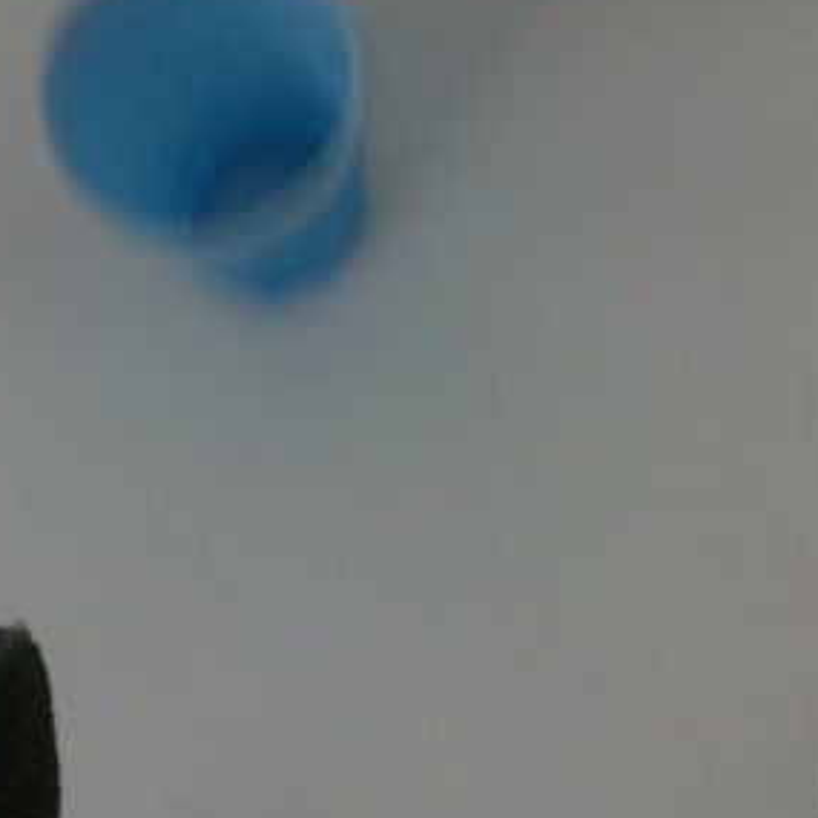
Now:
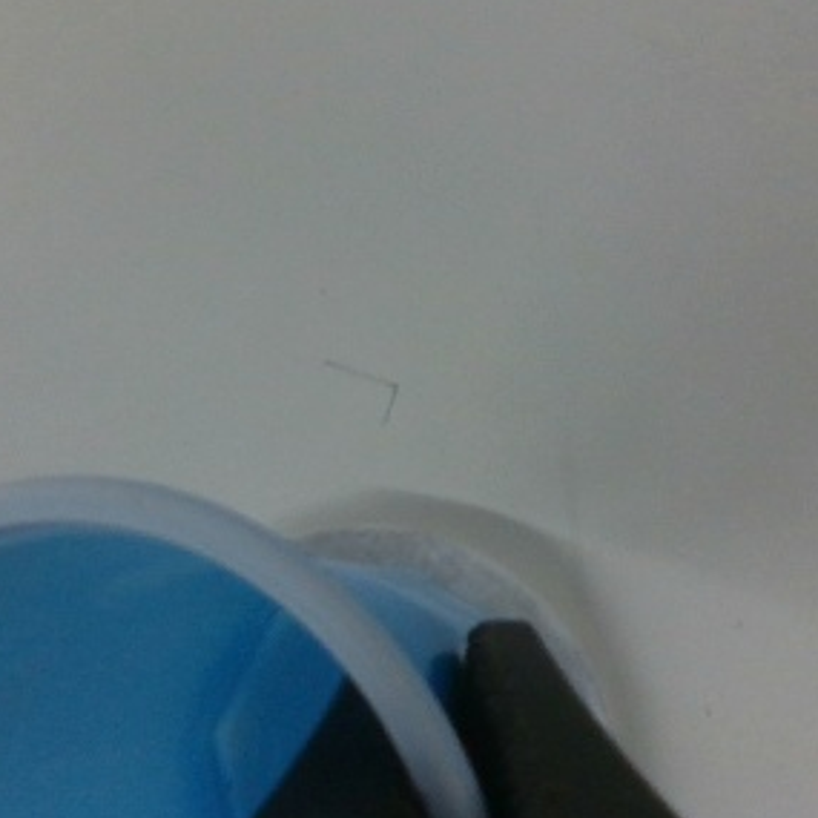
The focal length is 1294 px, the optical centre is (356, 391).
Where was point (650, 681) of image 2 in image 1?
out of view
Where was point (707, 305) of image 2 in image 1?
out of view
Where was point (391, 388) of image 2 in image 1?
out of view
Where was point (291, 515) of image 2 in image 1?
out of view
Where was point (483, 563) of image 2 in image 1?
out of view
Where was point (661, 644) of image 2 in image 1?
out of view
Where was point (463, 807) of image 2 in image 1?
on the gripper
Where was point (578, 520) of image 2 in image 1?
out of view
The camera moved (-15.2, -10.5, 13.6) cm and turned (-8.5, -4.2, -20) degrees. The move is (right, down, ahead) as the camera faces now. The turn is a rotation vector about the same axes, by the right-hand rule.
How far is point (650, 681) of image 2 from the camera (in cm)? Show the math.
Same point in image 1: out of view, so can't triangulate
Depth: about 21.1 cm
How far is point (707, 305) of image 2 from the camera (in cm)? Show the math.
Same point in image 1: out of view, so can't triangulate
Depth: about 22.0 cm
